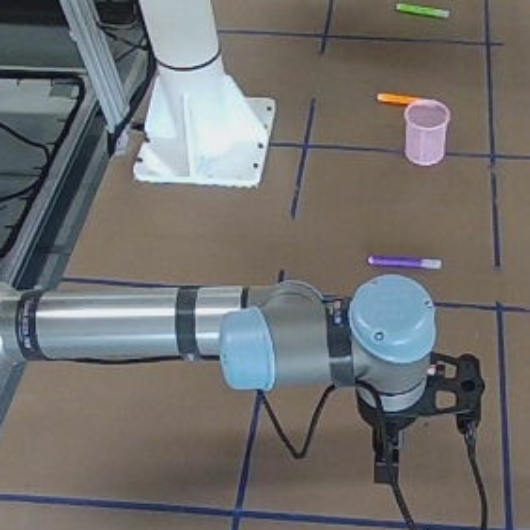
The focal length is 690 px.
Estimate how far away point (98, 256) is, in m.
1.305
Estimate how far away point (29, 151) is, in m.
2.536
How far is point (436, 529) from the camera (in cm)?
101.0
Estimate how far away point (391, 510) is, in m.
1.029
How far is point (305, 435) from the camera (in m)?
1.099
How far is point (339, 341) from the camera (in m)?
0.611
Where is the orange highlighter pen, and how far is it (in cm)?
(382, 96), 157.3 cm
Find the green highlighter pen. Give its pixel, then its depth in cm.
(410, 8), 177.8 cm
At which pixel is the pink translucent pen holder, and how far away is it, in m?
(425, 128), 1.395 m
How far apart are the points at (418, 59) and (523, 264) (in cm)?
65.7
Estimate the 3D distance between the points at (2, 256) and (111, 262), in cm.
118.4
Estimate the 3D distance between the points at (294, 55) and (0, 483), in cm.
114.5
